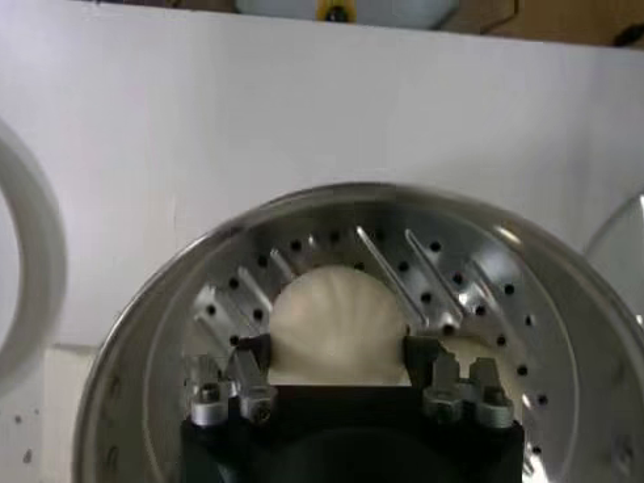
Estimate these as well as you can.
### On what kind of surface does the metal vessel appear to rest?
The metal vessel appears to rest on a plain white surface.

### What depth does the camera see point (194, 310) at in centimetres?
27.6 centimetres

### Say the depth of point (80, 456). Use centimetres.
21.1 centimetres

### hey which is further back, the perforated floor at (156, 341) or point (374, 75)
point (374, 75)

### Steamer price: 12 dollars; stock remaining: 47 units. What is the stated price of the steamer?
The stated price of the steamer is 12 dollars.

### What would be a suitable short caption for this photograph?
Gripper holding a pale bun

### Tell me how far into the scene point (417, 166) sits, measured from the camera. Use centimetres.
41.3 centimetres

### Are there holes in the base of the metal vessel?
Yes, there are several.

